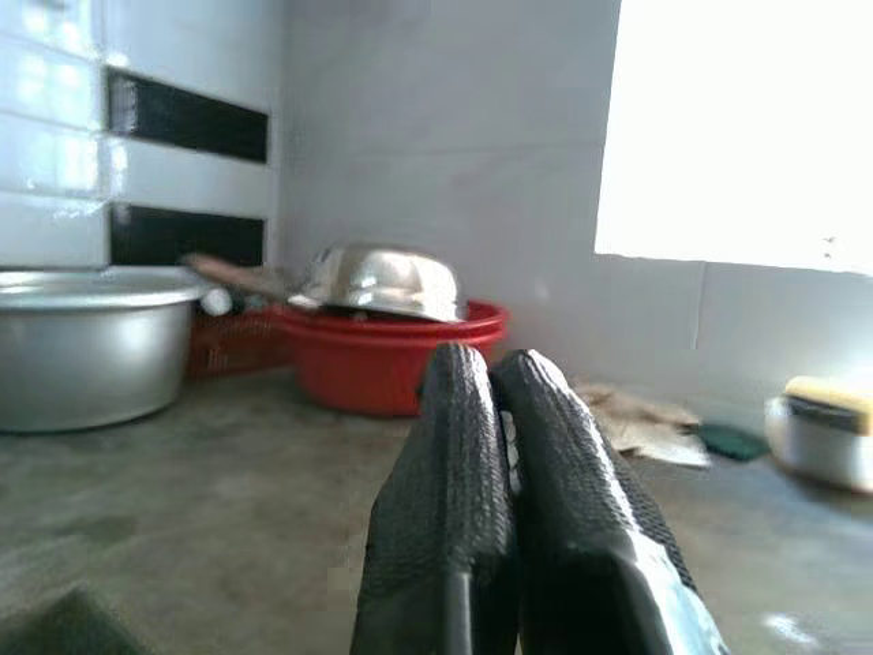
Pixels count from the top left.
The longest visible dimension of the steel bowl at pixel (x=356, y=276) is 17.7 cm.
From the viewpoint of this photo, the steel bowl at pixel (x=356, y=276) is 61.6 cm away.
